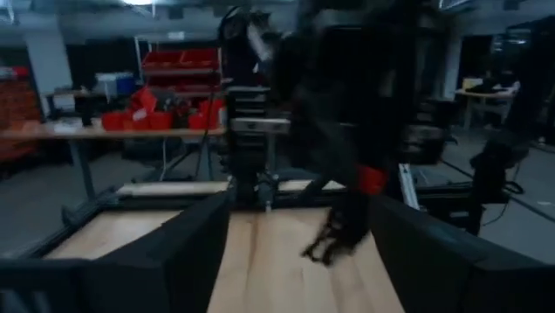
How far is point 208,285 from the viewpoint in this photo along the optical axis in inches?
3.29

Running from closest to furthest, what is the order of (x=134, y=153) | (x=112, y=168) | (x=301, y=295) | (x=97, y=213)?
(x=301, y=295) → (x=97, y=213) → (x=134, y=153) → (x=112, y=168)

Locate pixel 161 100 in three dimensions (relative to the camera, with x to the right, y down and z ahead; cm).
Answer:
(-94.3, -45.9, 230.6)

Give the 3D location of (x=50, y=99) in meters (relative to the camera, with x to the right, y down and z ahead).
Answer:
(-3.326, -0.836, 4.115)

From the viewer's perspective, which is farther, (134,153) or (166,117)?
(134,153)

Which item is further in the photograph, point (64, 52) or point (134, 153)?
point (64, 52)

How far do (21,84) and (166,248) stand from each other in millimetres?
5138

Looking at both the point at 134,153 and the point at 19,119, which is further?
the point at 19,119

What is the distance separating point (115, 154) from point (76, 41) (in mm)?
1874

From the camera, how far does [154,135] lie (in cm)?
212.3

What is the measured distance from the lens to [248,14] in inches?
19.66

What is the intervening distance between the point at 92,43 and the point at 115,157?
1.82m

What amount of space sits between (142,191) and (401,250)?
829 mm

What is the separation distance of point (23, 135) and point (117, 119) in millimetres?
740

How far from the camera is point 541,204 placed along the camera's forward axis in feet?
8.08

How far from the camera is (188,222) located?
77mm

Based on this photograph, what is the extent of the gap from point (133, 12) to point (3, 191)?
303.0 centimetres

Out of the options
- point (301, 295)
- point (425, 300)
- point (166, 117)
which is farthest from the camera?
point (166, 117)

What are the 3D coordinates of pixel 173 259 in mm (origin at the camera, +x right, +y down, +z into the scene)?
(-22, 22, 59)

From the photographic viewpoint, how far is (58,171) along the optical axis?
3701 mm

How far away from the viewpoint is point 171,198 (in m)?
0.75

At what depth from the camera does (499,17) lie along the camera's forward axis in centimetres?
464.2

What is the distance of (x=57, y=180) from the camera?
3386 mm
